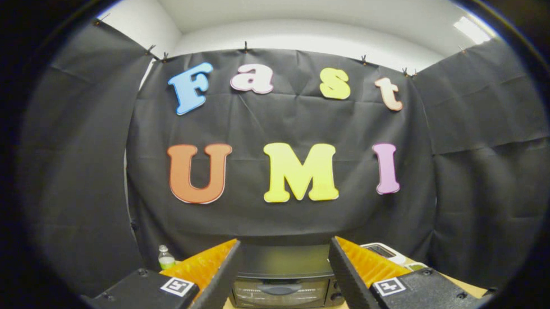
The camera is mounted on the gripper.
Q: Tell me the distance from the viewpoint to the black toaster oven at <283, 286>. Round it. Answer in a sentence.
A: Judging by eye, the black toaster oven at <283, 286> is 31 cm from the camera.
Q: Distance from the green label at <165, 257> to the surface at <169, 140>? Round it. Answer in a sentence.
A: The actual distance between the surface at <169, 140> and the green label at <165, 257> is close to 59 cm.
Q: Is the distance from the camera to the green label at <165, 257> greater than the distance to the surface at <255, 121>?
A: no
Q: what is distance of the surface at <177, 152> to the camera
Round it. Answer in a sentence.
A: Judging by eye, the surface at <177, 152> is 74 cm from the camera.
